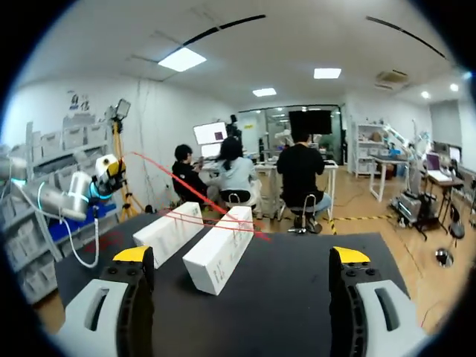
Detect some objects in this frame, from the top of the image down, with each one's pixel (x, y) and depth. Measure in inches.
1. black monitor: [309, 121]; 74.9 in
2. white computer monitor: [213, 132]; 101.6 in
3. white shelving unit: [362, 147]; 131.6 in
4. white computer monitor: [208, 150]; 108.7 in
5. black chair: [231, 198]; 60.7 in
6. yellow tripod: [129, 210]; 62.7 in
7. office stool: [303, 227]; 66.6 in
8. white rectangular box: [166, 234]; 17.0 in
9. white rectangular box: [212, 261]; 11.2 in

